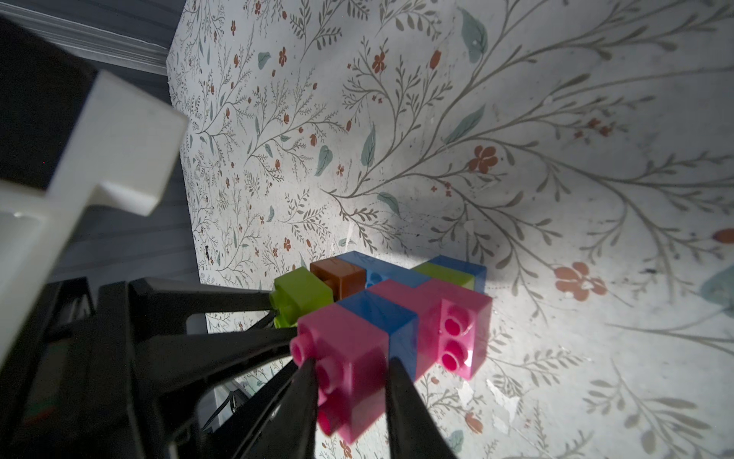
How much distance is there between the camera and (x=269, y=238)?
1.167ft

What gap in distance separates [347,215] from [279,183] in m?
0.123

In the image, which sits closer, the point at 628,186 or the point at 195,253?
the point at 628,186

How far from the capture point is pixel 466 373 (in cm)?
11.6

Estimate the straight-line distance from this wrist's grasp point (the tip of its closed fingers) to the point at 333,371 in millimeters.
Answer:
16

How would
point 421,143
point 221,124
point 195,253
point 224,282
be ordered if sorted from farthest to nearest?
point 195,253
point 224,282
point 221,124
point 421,143

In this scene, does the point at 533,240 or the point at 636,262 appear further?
the point at 533,240

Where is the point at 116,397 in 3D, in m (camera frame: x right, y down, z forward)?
(-0.062, 0.042, 0.066)

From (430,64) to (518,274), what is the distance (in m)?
0.133

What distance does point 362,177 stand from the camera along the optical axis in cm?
22.1

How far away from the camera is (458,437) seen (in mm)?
187

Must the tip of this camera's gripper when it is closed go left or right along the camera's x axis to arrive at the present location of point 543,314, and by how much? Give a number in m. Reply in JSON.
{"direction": "right", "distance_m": 0.102}

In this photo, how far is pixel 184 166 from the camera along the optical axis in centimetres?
60.6

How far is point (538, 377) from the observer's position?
14.6 centimetres

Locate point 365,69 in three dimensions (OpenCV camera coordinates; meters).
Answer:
(0.007, -0.115, 0.204)

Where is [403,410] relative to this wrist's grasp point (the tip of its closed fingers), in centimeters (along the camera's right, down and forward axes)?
(1.2, -0.5, -2.7)

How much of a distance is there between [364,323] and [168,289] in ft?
0.286

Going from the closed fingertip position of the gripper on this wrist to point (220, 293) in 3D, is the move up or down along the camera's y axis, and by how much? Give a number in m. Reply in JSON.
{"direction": "up", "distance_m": 0.019}

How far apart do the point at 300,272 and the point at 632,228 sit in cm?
16.1

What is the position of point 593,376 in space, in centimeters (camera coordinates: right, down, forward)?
(12.0, 7.1, 12.9)

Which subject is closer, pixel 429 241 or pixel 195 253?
pixel 429 241

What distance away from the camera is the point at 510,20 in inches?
5.29

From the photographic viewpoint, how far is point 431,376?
0.197 meters

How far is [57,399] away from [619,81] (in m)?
0.219

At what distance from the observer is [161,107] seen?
0.069m

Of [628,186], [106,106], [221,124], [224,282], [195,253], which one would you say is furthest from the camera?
[195,253]

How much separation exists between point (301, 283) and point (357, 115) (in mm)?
141
